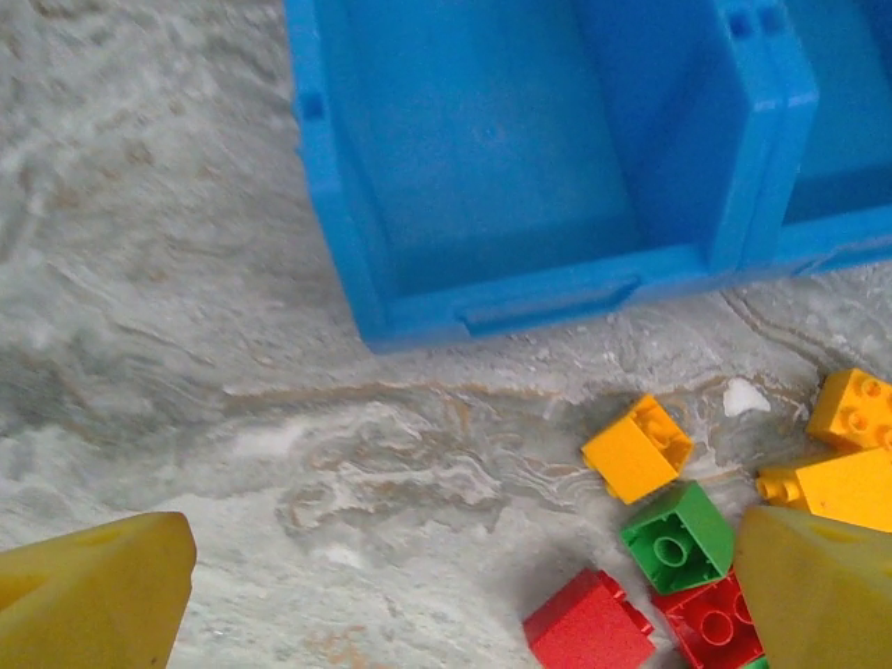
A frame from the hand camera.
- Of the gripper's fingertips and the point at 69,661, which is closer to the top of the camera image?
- The gripper's fingertips are nearer the top of the camera image than the point at 69,661.
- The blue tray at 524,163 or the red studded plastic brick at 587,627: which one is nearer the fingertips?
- Of the blue tray at 524,163 and the red studded plastic brick at 587,627, the manipulator's fingertips sit nearer to the red studded plastic brick.
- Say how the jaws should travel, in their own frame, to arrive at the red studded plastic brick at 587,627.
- In the gripper frame, the offset from the fingertips to the red studded plastic brick at 587,627 is 5.0cm right, 12.2cm down and 7.3cm forward.
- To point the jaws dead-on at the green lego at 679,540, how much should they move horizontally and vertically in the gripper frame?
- For a straight-on approach to the green lego at 679,540, shift the end effector 9.1cm right and 10.1cm down.
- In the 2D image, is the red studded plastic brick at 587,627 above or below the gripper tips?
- The red studded plastic brick at 587,627 appears below the gripper tips in the 2D image.
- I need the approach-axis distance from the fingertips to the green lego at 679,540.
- Counting only the direction the gripper points, the green lego at 679,540 is ahead of the jaw tips by 9.8cm.
